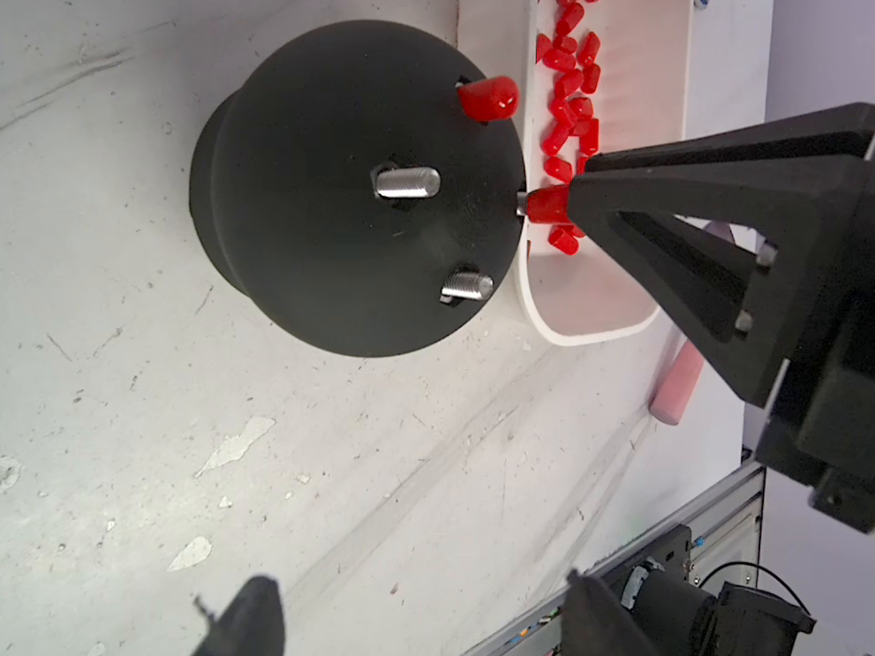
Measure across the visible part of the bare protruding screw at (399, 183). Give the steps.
Real size ≈ 1.9 cm
Edges: (373, 183), (440, 183)
Size in pixels = 440 − 373 = 67 px
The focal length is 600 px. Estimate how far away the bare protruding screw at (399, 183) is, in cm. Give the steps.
Depth = focal length × real size / size in pixels = 600 × 1.9 / 67 = 17.0 cm
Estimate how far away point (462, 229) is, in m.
0.189
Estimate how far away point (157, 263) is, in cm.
24.0
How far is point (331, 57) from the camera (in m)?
0.187
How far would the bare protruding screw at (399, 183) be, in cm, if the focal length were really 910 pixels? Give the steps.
Depth = focal length × real size / size in pixels = 910 × 1.9 / 67 = 25.8 cm
